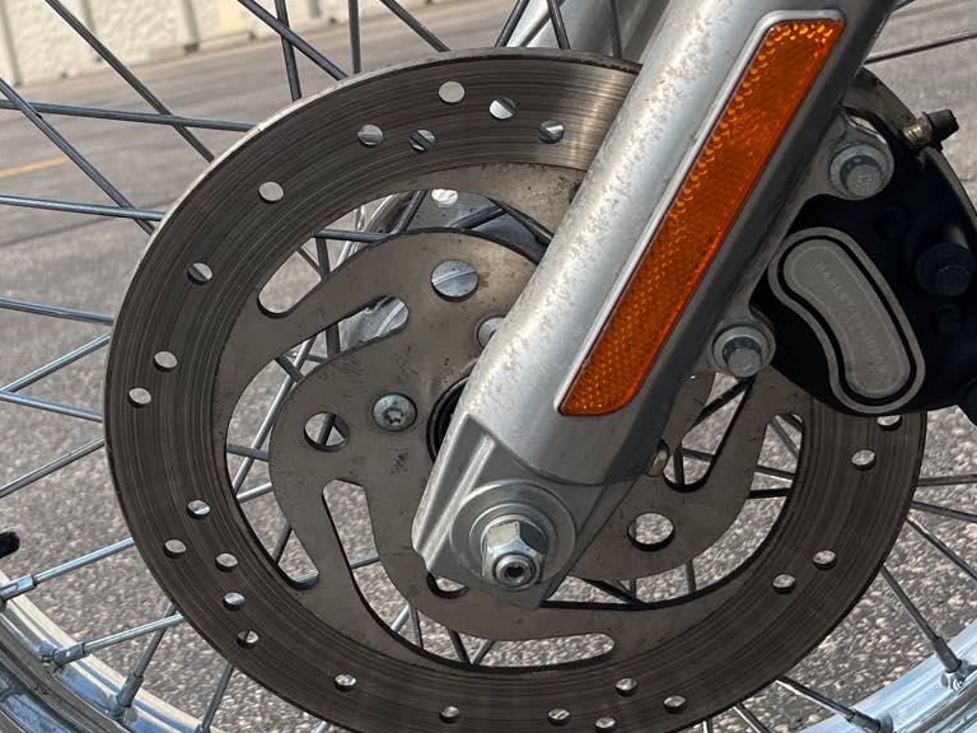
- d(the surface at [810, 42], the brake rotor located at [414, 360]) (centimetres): 18.8
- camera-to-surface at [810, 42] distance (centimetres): 89.9
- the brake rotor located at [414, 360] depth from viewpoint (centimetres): 98.1
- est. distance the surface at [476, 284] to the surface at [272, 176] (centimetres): 8.3
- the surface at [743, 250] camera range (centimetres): 92.3
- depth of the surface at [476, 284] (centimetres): 97.6
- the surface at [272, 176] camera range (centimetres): 97.8
